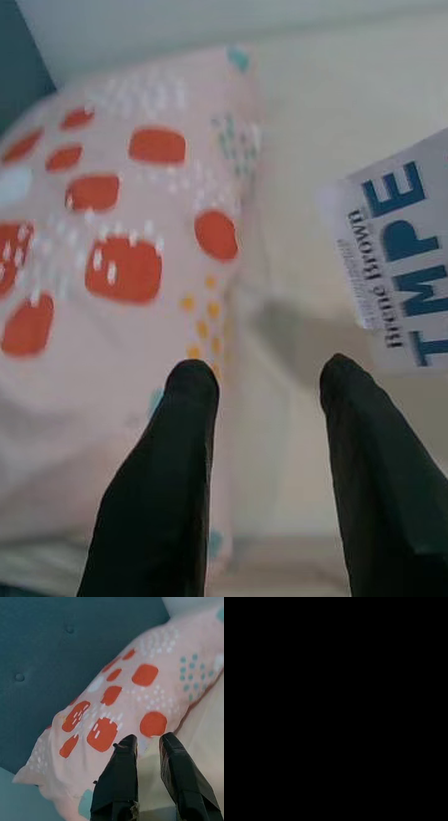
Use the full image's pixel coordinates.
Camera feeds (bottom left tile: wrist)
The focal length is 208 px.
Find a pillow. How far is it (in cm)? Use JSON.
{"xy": [143, 689], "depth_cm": 44.0}
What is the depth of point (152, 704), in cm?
42.6
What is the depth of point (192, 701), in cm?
46.3
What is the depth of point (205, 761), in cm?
39.9
